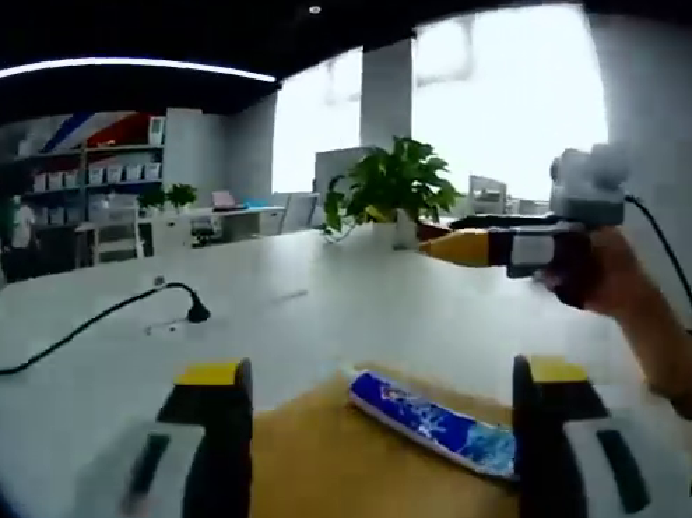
Of pixel column 288, row 299 and pixel column 288, row 133, the one sitting further away is pixel column 288, row 133.
Pixel column 284, row 425 and pixel column 434, row 45 differ in depth, and the closer of them is pixel column 284, row 425.
Of pixel column 498, row 57 and pixel column 599, row 278, the shallower in depth is pixel column 599, row 278.
The segment joining pixel column 288, row 133 and pixel column 599, row 278 has a length of 4.27 meters.
The photo places pixel column 283, row 117 at a depth of 3.96 meters.
The direct distance between pixel column 288, row 299 and pixel column 434, row 45 works out to 2.91 meters.
